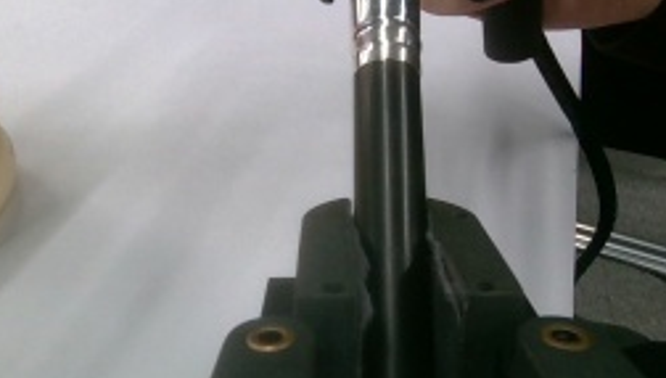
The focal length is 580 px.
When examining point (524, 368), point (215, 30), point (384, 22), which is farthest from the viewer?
point (215, 30)

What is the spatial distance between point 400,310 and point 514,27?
0.630ft

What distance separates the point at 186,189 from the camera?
10.78 inches

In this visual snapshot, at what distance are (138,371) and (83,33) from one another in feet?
0.868

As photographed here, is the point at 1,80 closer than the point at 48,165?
No

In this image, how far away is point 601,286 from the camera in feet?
3.447

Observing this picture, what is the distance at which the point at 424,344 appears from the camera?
0.084 m

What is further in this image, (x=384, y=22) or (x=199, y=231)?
(x=199, y=231)

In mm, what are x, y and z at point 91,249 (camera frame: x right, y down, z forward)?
(-101, 25, 238)

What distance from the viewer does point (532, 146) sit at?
33.6cm

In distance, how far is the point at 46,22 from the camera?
38.6 centimetres

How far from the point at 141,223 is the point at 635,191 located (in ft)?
4.094

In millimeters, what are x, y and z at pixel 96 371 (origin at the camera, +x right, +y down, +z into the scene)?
(-82, 63, 195)

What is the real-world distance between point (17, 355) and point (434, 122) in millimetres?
246

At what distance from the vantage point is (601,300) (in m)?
1.028

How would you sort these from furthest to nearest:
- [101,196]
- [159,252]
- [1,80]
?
[1,80]
[101,196]
[159,252]

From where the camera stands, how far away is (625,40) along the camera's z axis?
0.267 meters

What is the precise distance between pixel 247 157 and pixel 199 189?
0.035 metres

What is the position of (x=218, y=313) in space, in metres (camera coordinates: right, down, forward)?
(-0.045, 0.048, 0.221)

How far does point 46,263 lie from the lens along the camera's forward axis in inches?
9.02

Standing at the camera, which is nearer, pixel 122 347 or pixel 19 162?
pixel 122 347

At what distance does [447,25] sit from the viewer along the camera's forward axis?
45.6cm

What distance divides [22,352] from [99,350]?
0.084 ft
